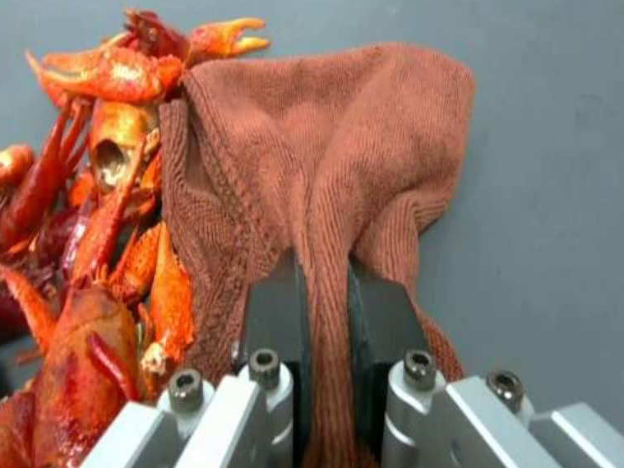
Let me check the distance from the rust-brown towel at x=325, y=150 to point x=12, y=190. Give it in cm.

The estimated distance from point x=12, y=190 to the rust-brown towel at x=325, y=150 is 13.5 cm.

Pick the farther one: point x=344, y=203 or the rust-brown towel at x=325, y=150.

Between point x=344, y=203 and the rust-brown towel at x=325, y=150, the one lying at greater depth is the rust-brown towel at x=325, y=150.

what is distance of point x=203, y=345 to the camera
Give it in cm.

Seen from the camera, point x=203, y=345 lies at a depth of 12.3 cm.

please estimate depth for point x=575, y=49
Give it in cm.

By my estimate, point x=575, y=49 is 22.1 cm from the camera.

